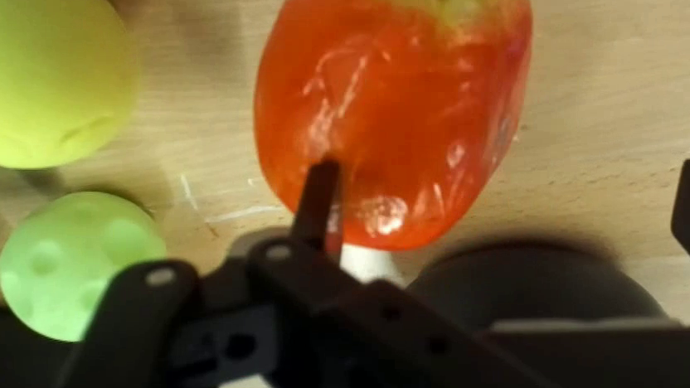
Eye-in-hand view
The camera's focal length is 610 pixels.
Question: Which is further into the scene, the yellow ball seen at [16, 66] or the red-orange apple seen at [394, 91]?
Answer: the yellow ball

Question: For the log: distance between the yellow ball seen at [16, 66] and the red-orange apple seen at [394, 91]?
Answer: 4 in

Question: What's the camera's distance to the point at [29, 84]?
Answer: 7 in

